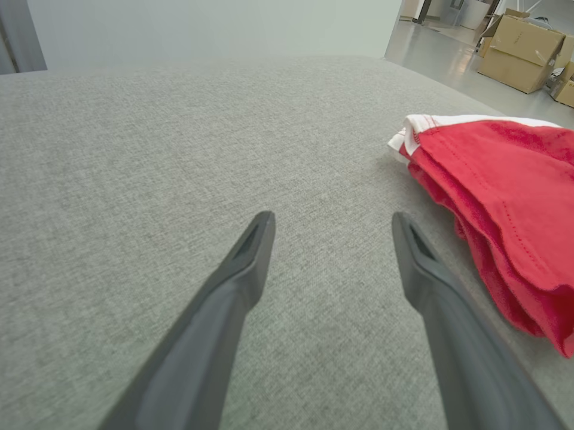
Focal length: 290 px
Query: Looking at this photo, is pixel [357, 183] or pixel [185, 252] farther from where the picture was taken? Tell me briefly.
Result: Pixel [357, 183].
Query: Could you figure out which of the garment near [539, 227] and pixel [372, 146] is farther away? Tell me briefly.
Result: Pixel [372, 146].
Query: Does pixel [550, 51] appear deeper in the image than pixel [551, 224]? (yes/no)
Result: Yes.
Query: Estimate how far from the lens pixel [420, 44] is. I need it in mm. Tell me briefly.
Result: Somewhere near 2581 mm.
